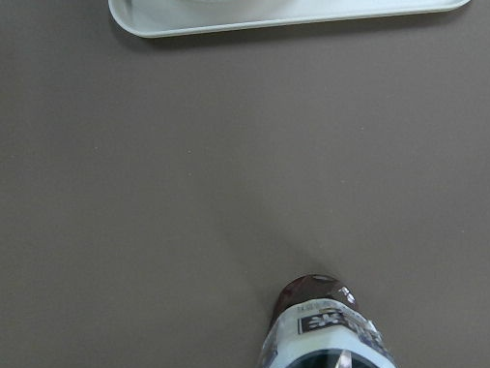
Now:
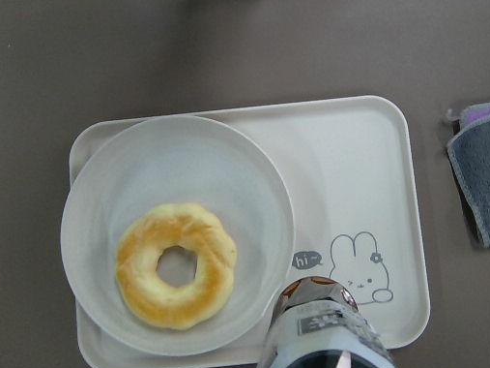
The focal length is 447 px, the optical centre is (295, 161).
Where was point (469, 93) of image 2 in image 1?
out of view
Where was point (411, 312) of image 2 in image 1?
out of view
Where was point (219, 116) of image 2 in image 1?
out of view
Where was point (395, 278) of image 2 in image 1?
out of view
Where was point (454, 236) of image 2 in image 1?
out of view
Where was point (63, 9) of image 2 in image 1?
out of view
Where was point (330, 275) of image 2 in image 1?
out of view
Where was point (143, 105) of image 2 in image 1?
out of view
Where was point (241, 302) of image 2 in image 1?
out of view
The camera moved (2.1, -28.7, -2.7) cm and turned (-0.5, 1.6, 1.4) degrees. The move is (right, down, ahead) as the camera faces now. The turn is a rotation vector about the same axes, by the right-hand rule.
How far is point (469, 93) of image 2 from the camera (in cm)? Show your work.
Same point in image 1: out of view, so can't triangulate
Estimated depth ≈ 41.9 cm
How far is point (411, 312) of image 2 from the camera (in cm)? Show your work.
Same point in image 1: out of view, so can't triangulate
Estimated depth ≈ 39.7 cm
